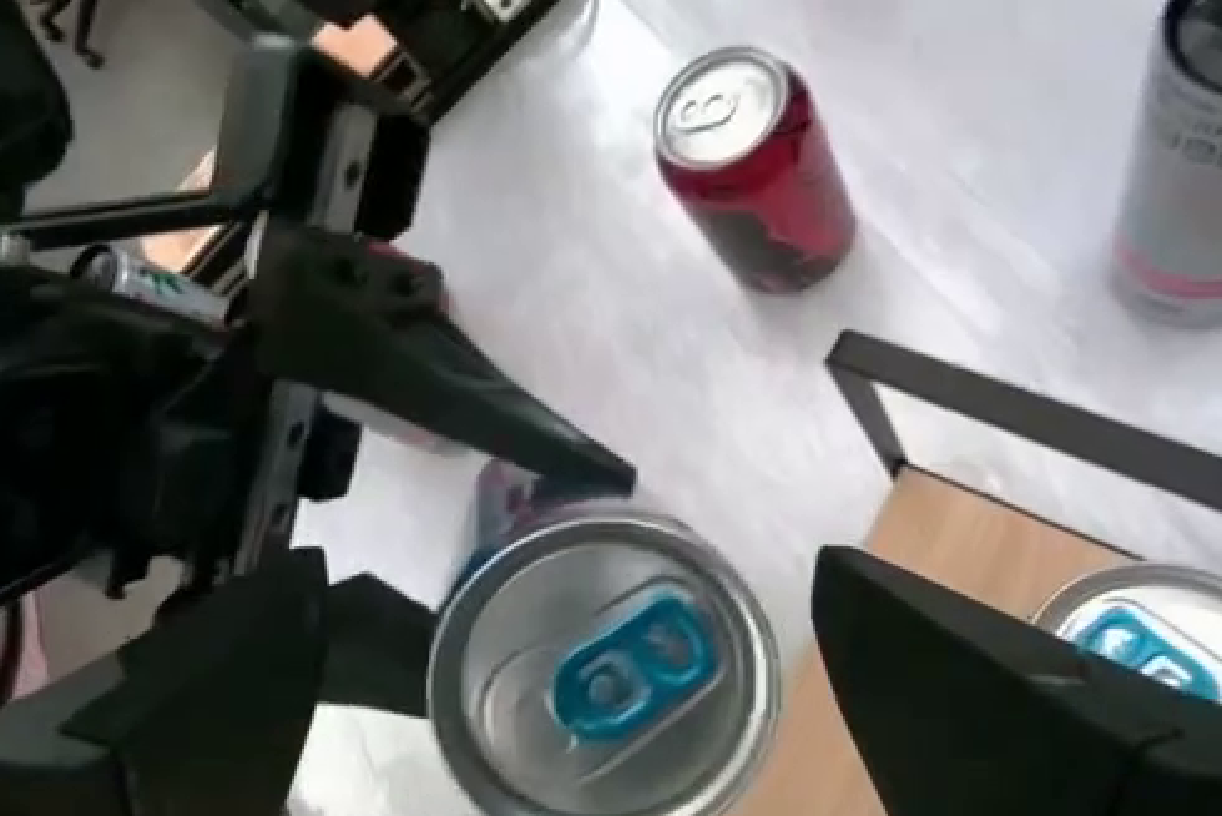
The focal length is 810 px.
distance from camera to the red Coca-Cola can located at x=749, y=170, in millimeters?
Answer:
311 mm, roughly.
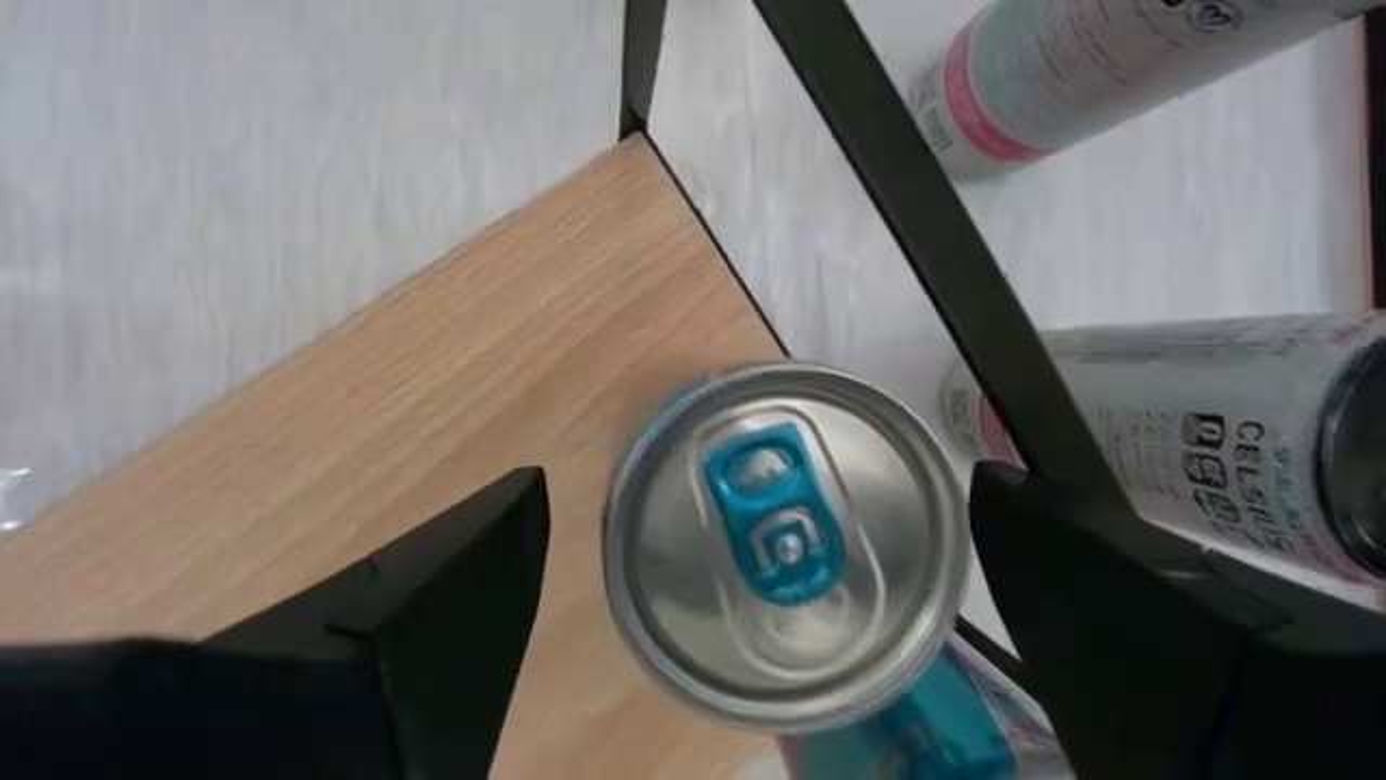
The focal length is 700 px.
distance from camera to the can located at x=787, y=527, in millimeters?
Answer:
101 mm, roughly.
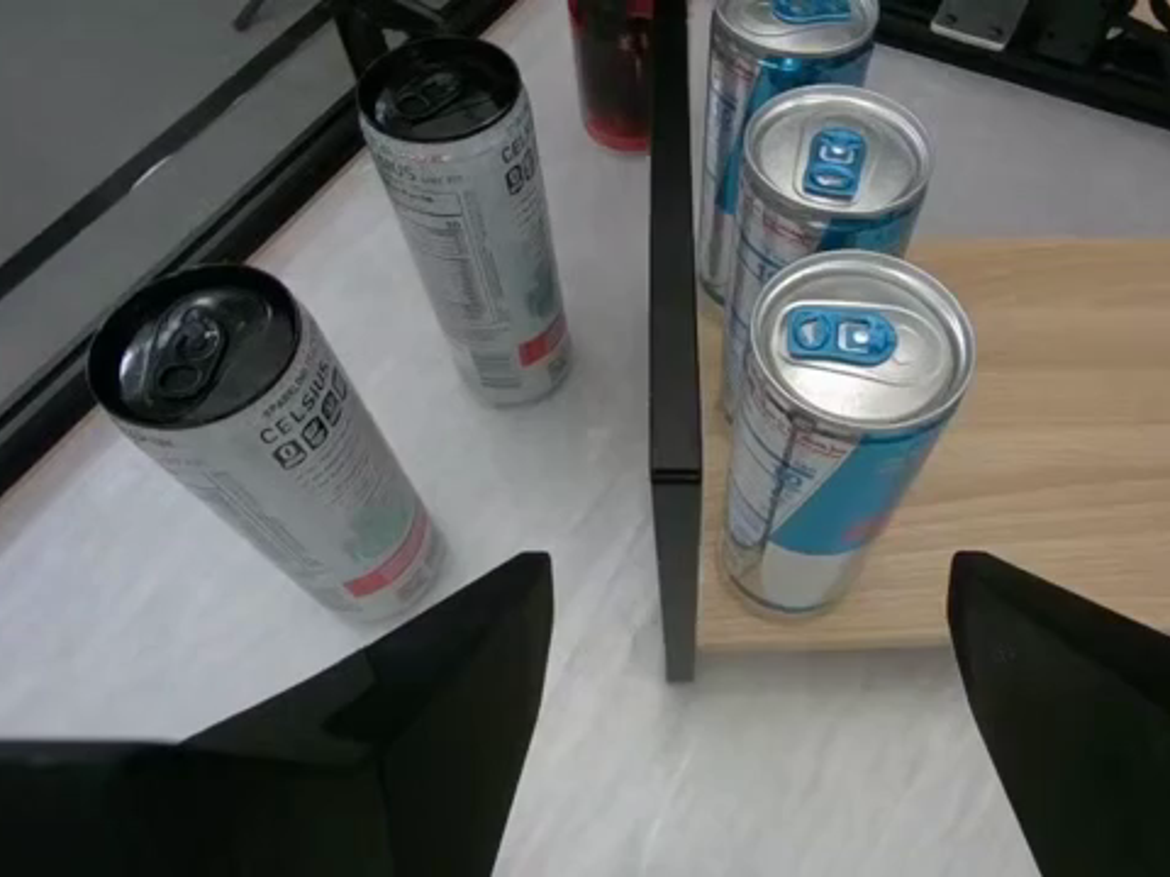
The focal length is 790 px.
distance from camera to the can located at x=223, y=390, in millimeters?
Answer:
200 mm, roughly.
